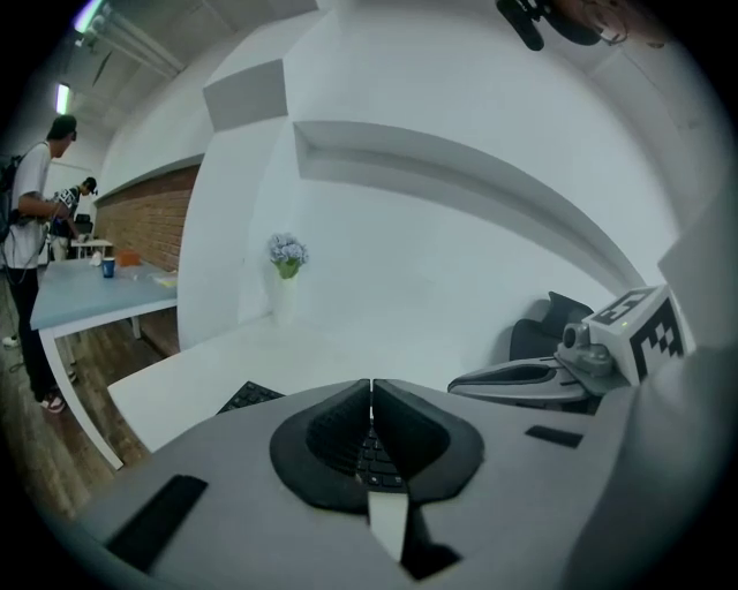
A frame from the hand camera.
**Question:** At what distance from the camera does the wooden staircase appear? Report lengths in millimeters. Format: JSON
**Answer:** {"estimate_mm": null}

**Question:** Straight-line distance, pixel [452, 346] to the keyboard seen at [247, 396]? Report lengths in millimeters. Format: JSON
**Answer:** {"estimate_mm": 671}

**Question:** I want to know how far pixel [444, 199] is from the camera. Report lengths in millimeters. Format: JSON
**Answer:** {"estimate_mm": 570}

